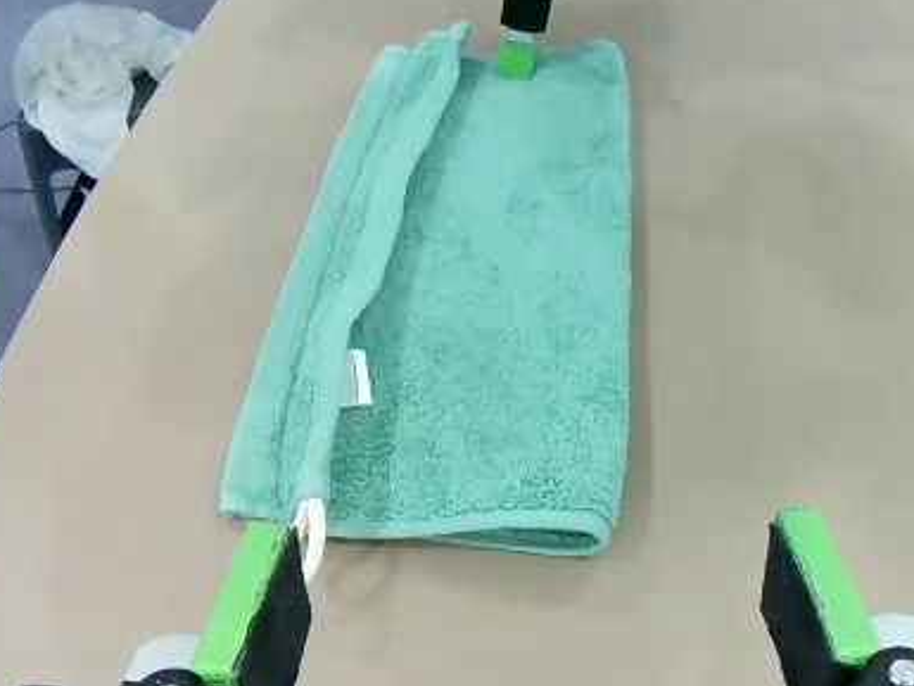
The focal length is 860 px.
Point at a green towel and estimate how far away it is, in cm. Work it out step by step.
Location: (466, 248)
Edge pixels: (290, 269), (628, 306)
Size in pixels = sqrt((628 - 290)^2 + (306 - 269)^2) = 340 px
Real size ≈ 16.9 cm
Depth = focal length * real size / size in pixels = 860 * 16.9 / 340 = 42.7 cm
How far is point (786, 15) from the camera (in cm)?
61.1
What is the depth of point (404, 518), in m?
0.34
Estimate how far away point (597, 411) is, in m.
0.38
